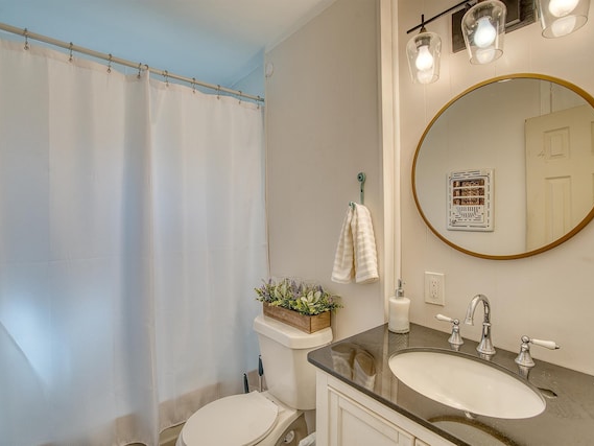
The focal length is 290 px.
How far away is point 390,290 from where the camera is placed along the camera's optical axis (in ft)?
4.09

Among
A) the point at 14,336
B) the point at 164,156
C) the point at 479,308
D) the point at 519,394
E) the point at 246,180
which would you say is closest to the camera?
the point at 519,394

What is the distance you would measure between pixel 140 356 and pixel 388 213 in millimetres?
1429

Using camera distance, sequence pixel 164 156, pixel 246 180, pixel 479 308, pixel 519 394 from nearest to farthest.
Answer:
pixel 519 394 → pixel 479 308 → pixel 164 156 → pixel 246 180

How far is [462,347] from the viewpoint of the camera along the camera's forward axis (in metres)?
0.99

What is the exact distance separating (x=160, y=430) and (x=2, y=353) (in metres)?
0.83

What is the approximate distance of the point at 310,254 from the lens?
160 centimetres

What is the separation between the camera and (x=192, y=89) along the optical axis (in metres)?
1.70

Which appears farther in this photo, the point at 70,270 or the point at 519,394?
the point at 70,270

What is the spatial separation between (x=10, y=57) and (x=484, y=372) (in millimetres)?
2147

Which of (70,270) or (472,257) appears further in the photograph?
(70,270)

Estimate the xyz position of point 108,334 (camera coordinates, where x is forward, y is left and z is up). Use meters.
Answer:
(1.47, 0.94, -0.56)

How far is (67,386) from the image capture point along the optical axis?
137 cm

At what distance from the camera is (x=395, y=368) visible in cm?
94

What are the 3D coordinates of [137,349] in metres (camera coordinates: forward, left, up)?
(1.52, 0.83, -0.65)

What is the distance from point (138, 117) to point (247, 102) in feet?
2.22

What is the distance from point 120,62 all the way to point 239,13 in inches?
26.1

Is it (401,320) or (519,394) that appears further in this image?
(401,320)

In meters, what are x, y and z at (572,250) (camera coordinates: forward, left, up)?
(0.85, -0.80, -0.08)

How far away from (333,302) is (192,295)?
2.71 ft

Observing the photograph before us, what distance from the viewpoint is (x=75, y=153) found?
139 centimetres

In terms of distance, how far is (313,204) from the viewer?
5.16 ft

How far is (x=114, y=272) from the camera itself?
149cm
